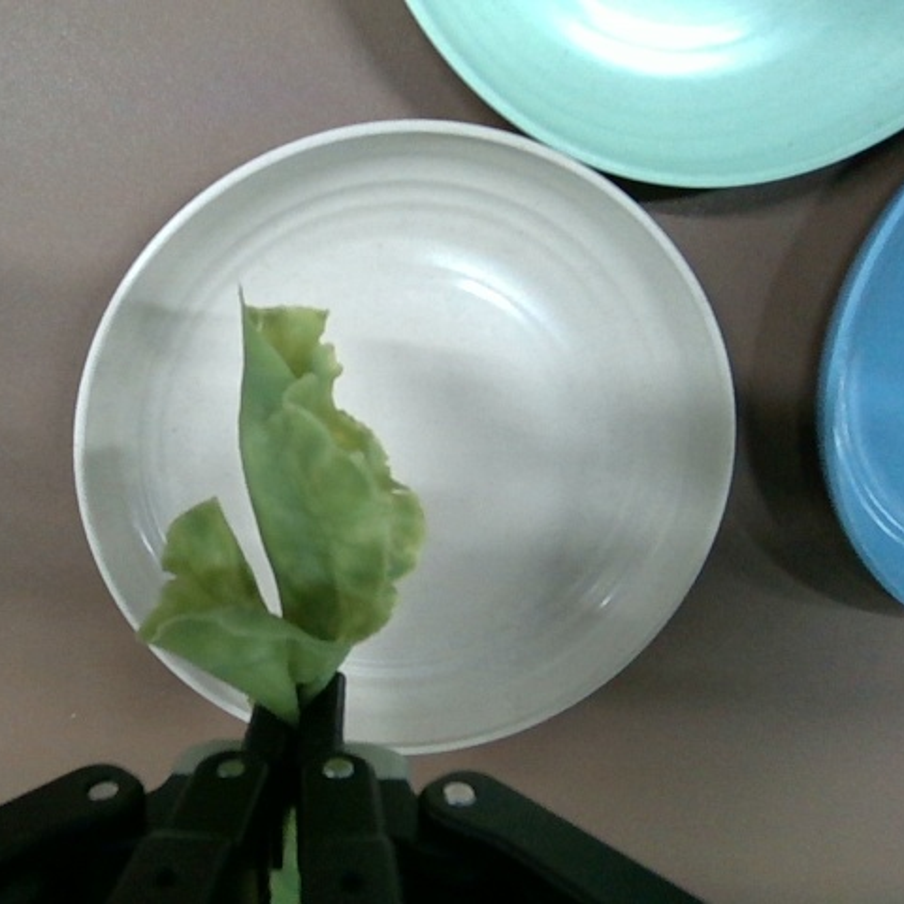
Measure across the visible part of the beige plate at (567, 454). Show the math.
Actual size: about 19.1 cm
Edge pixels: (125, 277), (699, 571)
Apparent size = sqrt((699 - 125)^2 + (571 - 277)^2) = 645 px
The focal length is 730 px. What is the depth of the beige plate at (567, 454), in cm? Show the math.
Distance = focal length * actual size / apparent size = 730 * 19.1 / 645 = 21.6 cm
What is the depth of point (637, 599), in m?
0.236
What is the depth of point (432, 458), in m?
0.236
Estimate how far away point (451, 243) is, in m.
0.215
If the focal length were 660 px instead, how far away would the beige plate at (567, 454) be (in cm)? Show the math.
Distance = focal length * actual size / apparent size = 660 * 19.1 / 645 = 19.5 cm
